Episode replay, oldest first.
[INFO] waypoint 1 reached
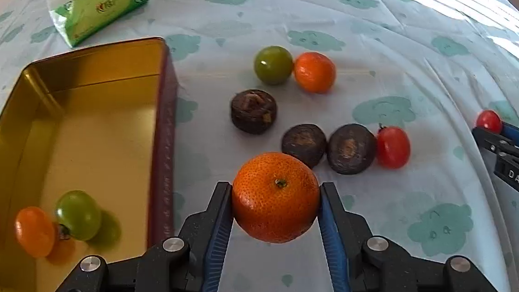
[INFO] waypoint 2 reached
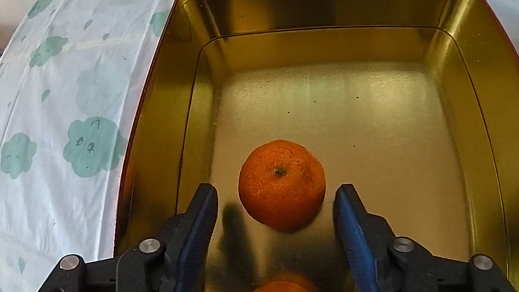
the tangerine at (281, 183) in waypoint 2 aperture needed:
4 centimetres
